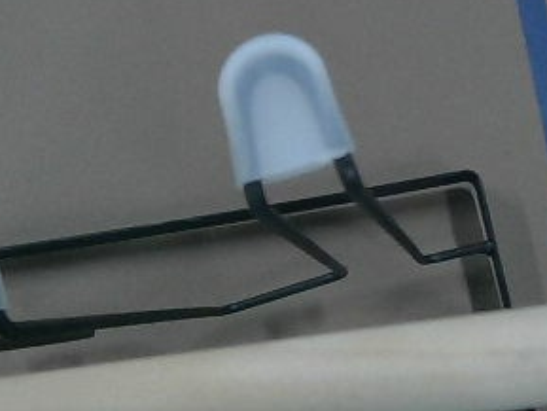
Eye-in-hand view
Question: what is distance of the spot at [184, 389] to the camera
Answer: About 12.3 centimetres

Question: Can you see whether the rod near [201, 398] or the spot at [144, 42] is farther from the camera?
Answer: The spot at [144, 42]

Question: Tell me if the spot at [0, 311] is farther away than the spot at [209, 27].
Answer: No

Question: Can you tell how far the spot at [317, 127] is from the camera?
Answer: About 14.9 centimetres

